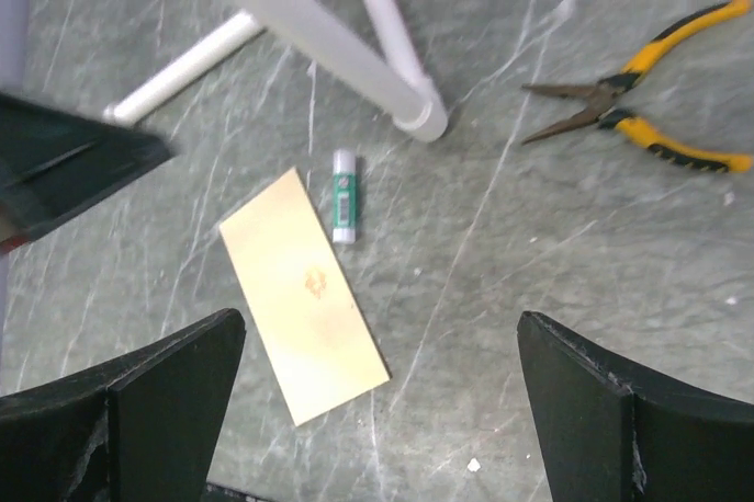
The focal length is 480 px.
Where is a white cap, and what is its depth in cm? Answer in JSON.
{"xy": [344, 235], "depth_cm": 41.7}
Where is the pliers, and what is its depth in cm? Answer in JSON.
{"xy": [598, 93], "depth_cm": 34.2}
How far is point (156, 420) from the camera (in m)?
0.097
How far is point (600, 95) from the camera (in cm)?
34.1
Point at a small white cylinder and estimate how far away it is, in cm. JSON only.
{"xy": [237, 32], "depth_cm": 48.5}
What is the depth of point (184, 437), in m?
0.109
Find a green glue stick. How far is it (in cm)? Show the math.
Pixel: (344, 158)
Edge pixels: (344, 149), (344, 243)
Span in the image = 243 - 149 = 94 px
Real span ~ 8.3 cm
Depth = focal length * real span / span in the image = 480 * 8.3 / 94 = 42.4 cm
